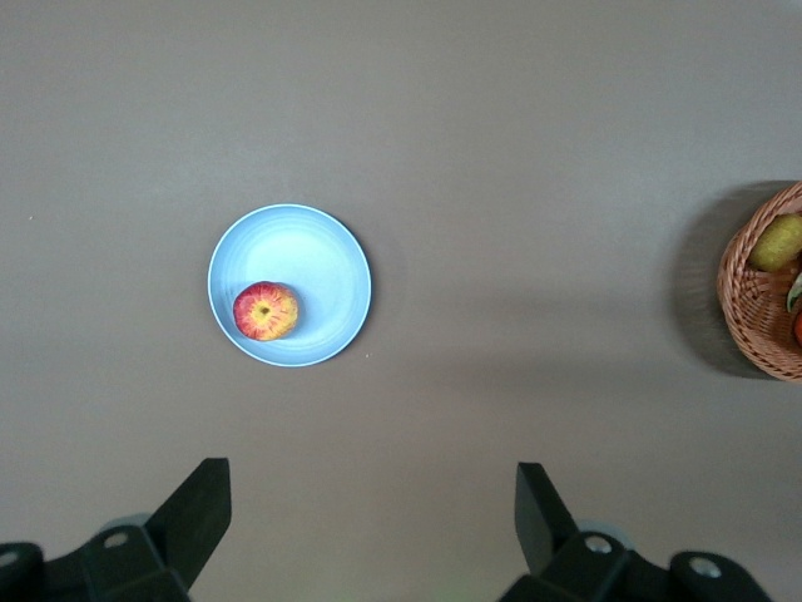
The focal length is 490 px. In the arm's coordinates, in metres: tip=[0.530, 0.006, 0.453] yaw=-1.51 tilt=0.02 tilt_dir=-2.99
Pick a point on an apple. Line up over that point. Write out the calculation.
Apple: pixel (266, 307)
Spot straight below the gripper: (396, 316)
Offset right in the picture ≈ -0.149 m
Offset up in the picture ≈ 0.020 m
Picture right, in the arm's axes = (cos(yaw), sin(yaw)) = (cos(-1.51), sin(-1.51)) = (0.061, -0.998)
Picture up, in the arm's axes = (-sin(yaw), cos(yaw)) = (0.998, 0.061)
Move = offset right · picture right + offset up · picture up = -0.149 · (0.061, -0.998) + 0.020 · (0.998, 0.061) = (0.011, 0.150) m
New position = tip + move = (0.530, 0.006) + (0.011, 0.150) = (0.541, 0.156) m
Length of the move = √(0.011² + 0.150²) = 0.150 m
Lined up before moving (within 0.02 m)? 0.150 ≥ 0.02, so no
